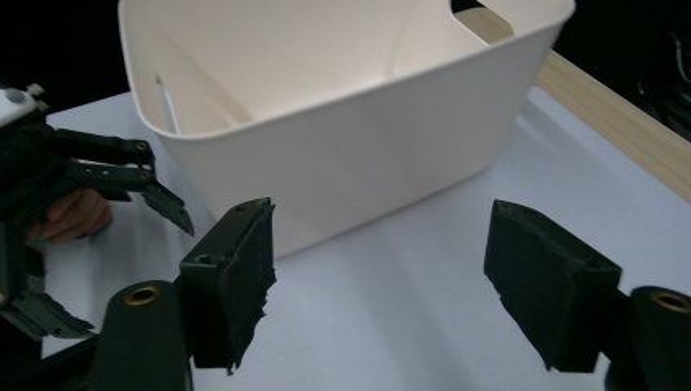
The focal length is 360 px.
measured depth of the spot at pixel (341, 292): 26.6cm
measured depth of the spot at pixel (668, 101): 107.6cm
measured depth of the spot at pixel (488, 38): 45.2cm
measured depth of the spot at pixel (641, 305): 6.1cm
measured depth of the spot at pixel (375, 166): 23.1cm
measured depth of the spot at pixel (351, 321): 25.3cm
